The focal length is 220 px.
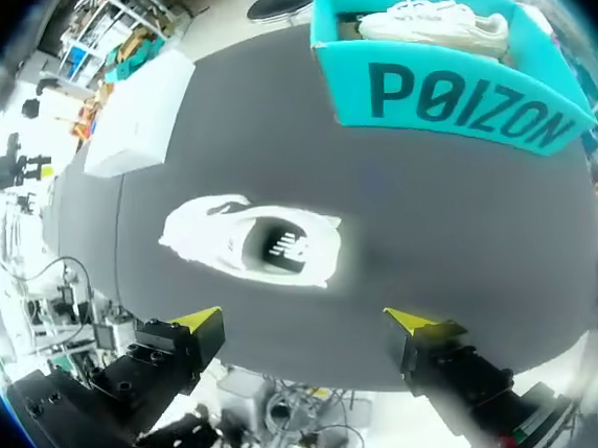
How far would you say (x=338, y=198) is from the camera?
29.2 centimetres

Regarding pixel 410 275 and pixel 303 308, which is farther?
pixel 303 308

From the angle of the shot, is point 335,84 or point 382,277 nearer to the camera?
point 335,84

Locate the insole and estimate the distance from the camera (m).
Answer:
(282, 248), 0.269 m

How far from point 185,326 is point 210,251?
179mm

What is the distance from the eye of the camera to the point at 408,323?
8.0 centimetres

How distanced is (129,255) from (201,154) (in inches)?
13.07

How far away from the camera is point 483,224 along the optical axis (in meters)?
0.226

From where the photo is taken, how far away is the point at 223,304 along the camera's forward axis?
1.099 feet

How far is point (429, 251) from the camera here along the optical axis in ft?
0.818

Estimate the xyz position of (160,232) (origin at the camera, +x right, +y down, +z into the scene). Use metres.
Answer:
(-0.290, 0.015, 0.397)

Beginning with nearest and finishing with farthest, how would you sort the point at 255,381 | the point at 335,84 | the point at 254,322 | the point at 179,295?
the point at 335,84 < the point at 254,322 < the point at 179,295 < the point at 255,381

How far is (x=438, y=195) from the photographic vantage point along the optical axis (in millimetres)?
250

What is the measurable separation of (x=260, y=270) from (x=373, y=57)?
9.84 inches

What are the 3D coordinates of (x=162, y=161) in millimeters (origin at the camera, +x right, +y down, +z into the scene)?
(-304, -142, 411)

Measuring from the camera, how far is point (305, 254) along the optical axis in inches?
10.14

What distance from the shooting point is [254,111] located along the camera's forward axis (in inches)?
13.72

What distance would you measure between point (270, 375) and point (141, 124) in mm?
528
